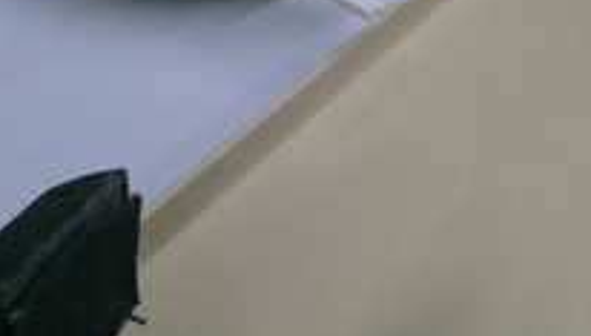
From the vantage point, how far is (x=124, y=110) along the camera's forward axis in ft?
0.729

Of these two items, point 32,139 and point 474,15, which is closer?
point 32,139

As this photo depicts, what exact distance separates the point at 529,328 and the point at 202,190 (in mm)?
103

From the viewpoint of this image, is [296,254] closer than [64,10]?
Yes

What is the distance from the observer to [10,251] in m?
0.071

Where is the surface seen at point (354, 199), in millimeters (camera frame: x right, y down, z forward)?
(19, 10, 198)

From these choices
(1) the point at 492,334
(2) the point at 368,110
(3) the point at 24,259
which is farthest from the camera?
(2) the point at 368,110

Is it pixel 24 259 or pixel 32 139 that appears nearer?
pixel 24 259

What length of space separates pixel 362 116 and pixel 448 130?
0.031 metres

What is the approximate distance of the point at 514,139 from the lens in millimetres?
215

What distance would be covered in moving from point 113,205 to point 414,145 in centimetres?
14.1

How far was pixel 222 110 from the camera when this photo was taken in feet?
0.733

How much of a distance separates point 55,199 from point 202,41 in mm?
170

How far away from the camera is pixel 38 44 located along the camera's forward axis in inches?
9.50

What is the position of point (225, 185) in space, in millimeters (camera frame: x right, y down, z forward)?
(-22, 5, 196)

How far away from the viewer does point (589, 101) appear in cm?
22.7

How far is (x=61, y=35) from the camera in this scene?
0.244 metres

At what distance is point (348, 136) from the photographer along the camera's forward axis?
8.39 inches

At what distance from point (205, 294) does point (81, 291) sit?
0.331ft

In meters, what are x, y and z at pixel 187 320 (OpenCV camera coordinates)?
(-0.029, 0.042, 0.172)

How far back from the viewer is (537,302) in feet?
0.579

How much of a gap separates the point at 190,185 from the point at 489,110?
11.0 cm

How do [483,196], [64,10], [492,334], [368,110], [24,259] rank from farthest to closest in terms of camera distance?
[64,10] > [368,110] > [483,196] > [492,334] > [24,259]
